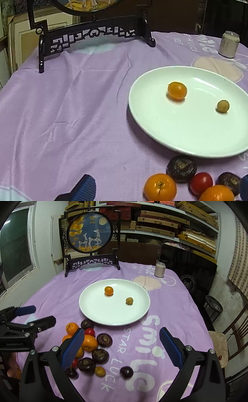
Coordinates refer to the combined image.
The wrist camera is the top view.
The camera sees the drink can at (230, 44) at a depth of 53 centimeters.
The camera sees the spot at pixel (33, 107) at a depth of 37 centimeters.
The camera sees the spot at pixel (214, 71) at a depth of 47 centimeters.
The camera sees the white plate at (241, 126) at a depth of 29 centimeters.
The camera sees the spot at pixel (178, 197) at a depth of 21 centimeters.
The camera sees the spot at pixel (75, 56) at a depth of 56 centimeters.
